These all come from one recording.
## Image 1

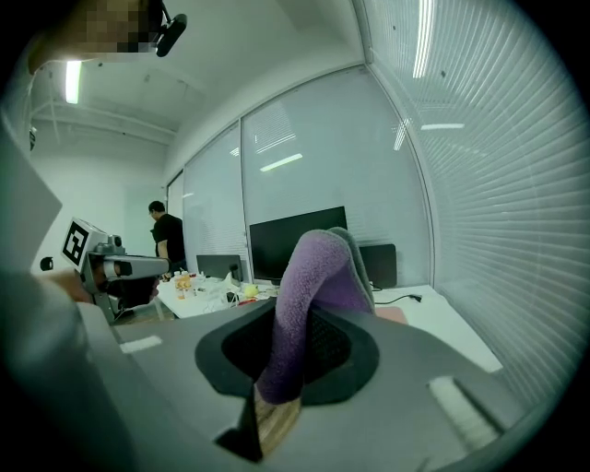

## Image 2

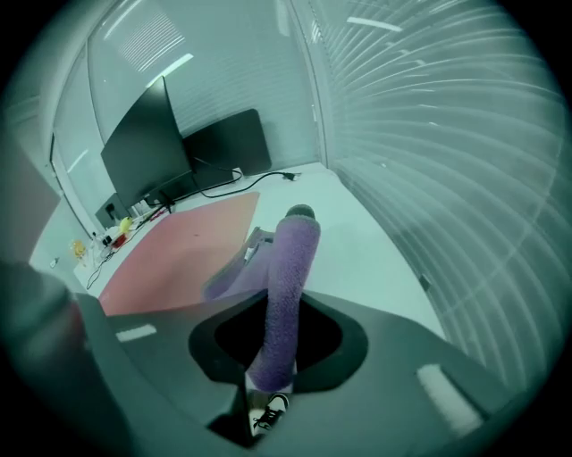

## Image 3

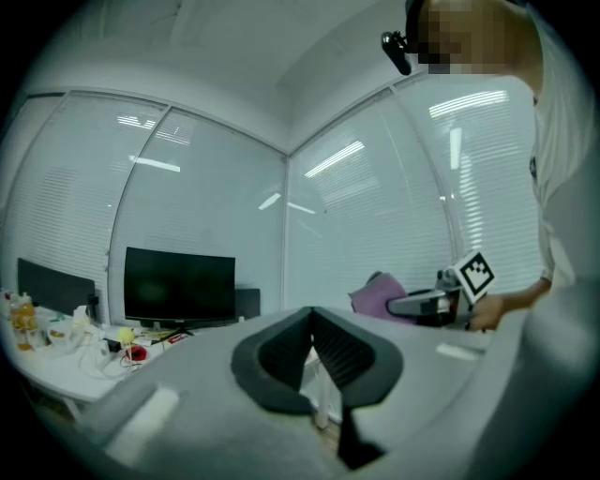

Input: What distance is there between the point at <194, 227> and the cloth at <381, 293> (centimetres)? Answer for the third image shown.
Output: Straight line: 112.4 cm.
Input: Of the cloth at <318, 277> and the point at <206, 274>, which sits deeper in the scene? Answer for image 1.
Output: The farther one is the point at <206, 274>.
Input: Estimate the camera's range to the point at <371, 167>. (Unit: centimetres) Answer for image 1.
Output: Close to 74.0 cm.
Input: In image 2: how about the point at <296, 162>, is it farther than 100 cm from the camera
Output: no
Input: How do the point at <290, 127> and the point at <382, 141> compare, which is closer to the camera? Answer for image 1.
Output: The point at <382, 141> is the nearer one.
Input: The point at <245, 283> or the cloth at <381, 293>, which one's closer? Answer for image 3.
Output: Going with the cloth at <381, 293>.
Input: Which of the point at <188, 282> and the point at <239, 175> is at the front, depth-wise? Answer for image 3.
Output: The point at <188, 282> is the nearer one.
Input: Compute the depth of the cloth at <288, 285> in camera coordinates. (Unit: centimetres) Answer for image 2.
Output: 9.3 cm or so.
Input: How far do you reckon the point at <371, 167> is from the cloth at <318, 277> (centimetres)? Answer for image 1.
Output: Best guess: 90.2 cm.
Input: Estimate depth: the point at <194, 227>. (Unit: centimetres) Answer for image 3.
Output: It's 84.3 cm away.
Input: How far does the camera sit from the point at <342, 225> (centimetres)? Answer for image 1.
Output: 66.3 cm from the camera.
